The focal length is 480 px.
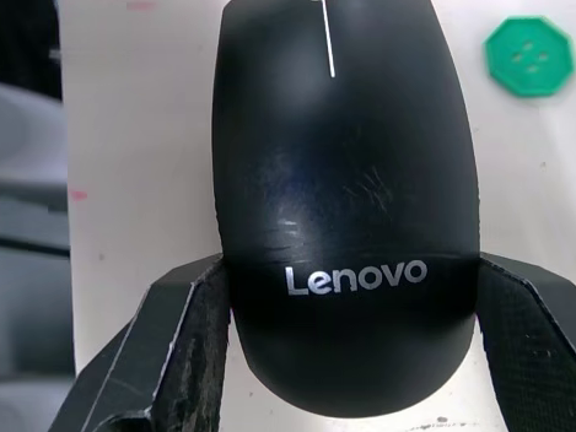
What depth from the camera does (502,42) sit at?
0.25 m

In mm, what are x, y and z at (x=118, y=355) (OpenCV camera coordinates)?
(-22, 18, 62)

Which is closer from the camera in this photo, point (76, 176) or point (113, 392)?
point (113, 392)

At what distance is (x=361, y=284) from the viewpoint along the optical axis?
0.09 m

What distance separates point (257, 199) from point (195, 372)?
0.118ft

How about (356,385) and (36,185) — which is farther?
(36,185)

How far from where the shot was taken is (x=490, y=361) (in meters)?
0.09

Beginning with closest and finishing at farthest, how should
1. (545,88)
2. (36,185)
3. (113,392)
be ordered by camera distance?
(113,392), (545,88), (36,185)

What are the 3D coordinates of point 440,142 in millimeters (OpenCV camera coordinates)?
(30, -14, 94)

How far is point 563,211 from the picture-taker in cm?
22.6

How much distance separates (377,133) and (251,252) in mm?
33

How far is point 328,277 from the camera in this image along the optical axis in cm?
8.6

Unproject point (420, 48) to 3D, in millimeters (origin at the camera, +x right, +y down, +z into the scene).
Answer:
(28, -35, 101)

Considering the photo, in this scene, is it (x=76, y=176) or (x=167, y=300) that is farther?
(x=76, y=176)

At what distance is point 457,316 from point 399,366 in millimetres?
15

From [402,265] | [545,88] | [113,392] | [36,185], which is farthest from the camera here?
[36,185]

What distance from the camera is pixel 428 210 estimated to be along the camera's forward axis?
0.09 m

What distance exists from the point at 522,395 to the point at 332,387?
0.03 meters

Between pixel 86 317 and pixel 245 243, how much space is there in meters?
0.16

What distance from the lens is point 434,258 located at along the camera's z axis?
8.7 cm

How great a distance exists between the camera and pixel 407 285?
8.5 centimetres

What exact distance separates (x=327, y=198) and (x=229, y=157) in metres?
0.02

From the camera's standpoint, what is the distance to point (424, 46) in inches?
4.01
